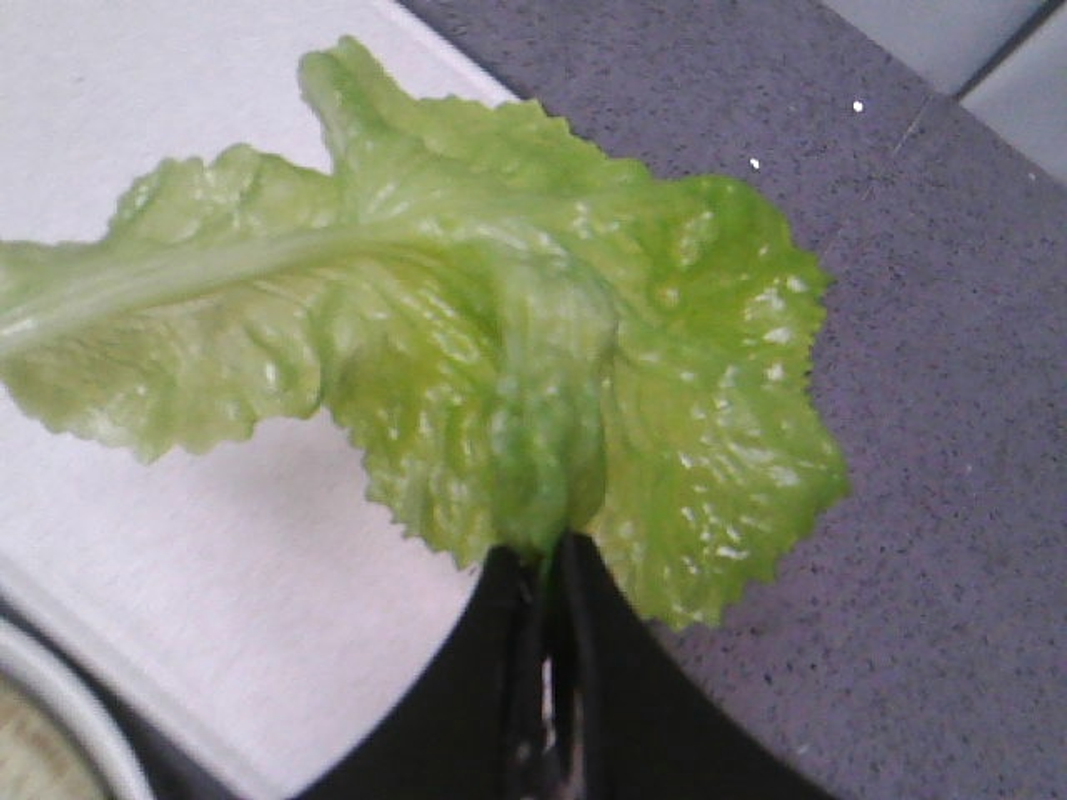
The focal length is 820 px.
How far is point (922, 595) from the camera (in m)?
0.294
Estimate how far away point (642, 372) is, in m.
0.146
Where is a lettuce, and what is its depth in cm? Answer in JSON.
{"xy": [554, 337], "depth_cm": 13.0}
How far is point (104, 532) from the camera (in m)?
0.215
